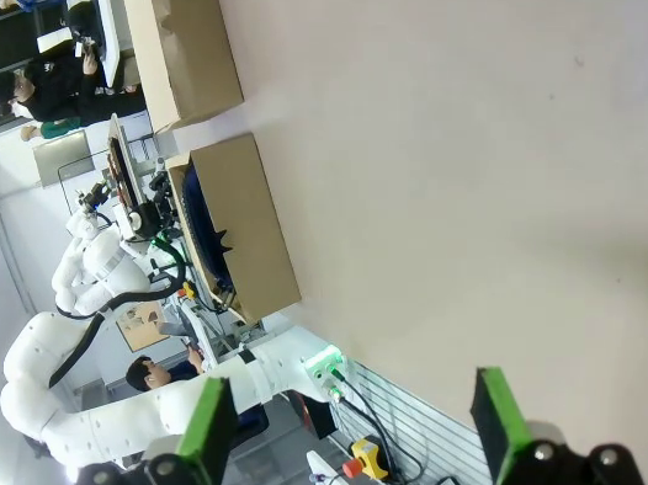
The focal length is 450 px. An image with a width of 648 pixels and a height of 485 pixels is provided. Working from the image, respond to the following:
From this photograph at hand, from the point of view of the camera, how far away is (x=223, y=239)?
0.548 metres

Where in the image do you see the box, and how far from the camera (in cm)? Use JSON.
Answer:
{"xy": [244, 227], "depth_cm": 56.1}

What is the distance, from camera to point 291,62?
412mm

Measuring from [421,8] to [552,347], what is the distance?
0.778ft

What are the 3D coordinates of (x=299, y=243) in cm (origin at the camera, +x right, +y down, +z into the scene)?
(-3.0, 0.1, 54.8)

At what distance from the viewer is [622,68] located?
16.2 cm

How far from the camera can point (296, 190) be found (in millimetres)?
504

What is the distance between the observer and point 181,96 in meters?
0.498

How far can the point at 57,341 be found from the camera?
826 millimetres

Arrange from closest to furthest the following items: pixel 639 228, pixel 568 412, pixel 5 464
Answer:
pixel 639 228, pixel 568 412, pixel 5 464

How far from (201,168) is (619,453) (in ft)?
1.686

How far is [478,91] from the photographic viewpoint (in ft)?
0.804

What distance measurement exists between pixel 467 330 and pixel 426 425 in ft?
1.523

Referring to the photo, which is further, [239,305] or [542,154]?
[239,305]

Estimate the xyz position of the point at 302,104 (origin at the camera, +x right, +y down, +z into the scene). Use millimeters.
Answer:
(-21, -137, 423)

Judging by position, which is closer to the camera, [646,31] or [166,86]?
[646,31]

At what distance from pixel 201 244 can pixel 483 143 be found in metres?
0.469

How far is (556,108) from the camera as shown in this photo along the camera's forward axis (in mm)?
204
